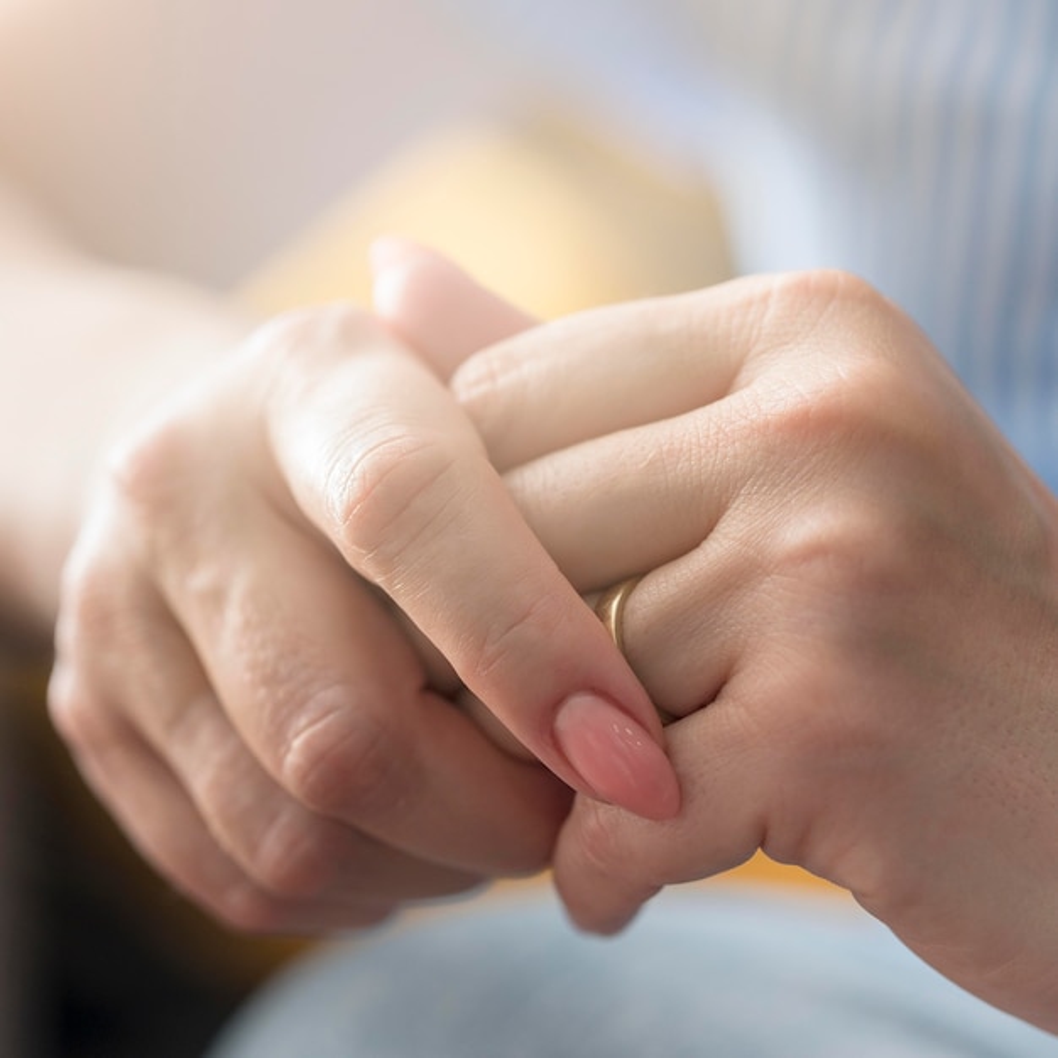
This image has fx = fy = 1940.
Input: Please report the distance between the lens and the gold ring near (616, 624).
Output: Somewhere near 0.236 m.
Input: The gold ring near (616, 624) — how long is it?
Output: Looks like 0.018 m.
